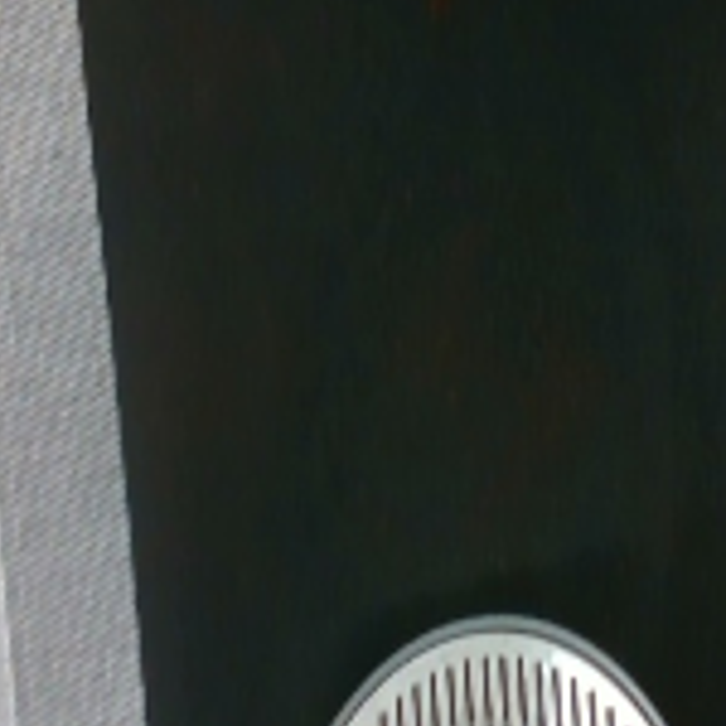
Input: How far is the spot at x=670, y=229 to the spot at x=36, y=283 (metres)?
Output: 0.219 m
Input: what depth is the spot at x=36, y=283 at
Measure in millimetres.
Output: 412 mm
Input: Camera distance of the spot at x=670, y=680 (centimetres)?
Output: 41.0 cm
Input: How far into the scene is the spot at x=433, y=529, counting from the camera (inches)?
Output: 16.2 in
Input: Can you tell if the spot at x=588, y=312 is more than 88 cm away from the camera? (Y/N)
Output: N
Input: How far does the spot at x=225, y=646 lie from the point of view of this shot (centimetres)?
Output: 40.9 cm
